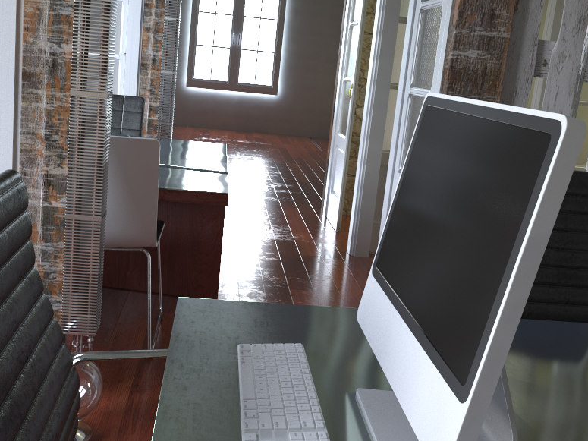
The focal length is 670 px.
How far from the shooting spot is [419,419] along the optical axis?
850 millimetres

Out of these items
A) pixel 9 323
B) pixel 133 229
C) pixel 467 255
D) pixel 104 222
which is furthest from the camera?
pixel 133 229

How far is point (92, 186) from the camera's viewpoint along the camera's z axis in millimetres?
2134

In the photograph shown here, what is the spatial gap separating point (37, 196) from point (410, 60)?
213 cm

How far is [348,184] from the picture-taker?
581 centimetres

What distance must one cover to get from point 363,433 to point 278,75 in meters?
10.9

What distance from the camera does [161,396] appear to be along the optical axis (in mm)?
1018

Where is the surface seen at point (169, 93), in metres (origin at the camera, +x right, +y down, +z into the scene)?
(-0.97, -0.99, 5.16)

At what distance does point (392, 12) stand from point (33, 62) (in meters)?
2.76

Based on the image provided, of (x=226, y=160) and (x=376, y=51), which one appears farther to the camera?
(x=376, y=51)

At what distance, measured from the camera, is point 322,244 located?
4841 mm

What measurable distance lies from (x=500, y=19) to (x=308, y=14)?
32.2 ft

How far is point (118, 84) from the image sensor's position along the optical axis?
5.10m

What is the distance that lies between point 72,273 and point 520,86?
158cm

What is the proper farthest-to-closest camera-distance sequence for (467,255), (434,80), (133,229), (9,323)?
(434,80), (133,229), (9,323), (467,255)

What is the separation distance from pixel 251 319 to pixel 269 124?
1064 centimetres

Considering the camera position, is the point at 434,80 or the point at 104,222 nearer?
the point at 104,222

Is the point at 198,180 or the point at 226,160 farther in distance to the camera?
the point at 226,160

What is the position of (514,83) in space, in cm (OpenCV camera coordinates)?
(71, -44, 216)

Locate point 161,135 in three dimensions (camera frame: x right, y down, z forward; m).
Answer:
(-1.03, -0.67, 5.21)

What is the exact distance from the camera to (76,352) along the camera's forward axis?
6.95 ft

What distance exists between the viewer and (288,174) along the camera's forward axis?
766 cm

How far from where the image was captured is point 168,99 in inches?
204
